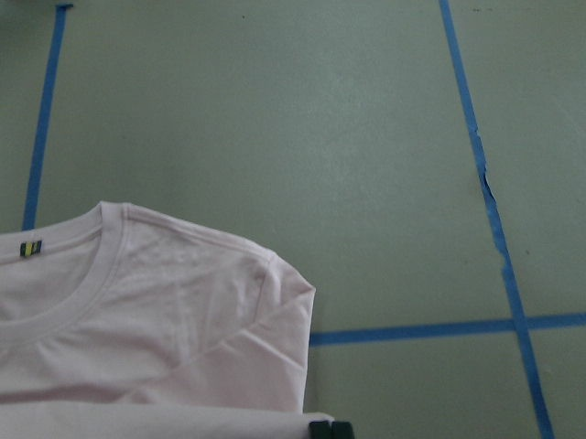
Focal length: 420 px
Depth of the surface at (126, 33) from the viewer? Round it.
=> 43 centimetres
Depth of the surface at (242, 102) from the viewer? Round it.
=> 40 centimetres
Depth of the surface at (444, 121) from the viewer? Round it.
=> 40 centimetres
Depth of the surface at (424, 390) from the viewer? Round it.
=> 32 centimetres
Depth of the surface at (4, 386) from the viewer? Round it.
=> 31 centimetres
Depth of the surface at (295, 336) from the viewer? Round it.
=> 32 centimetres
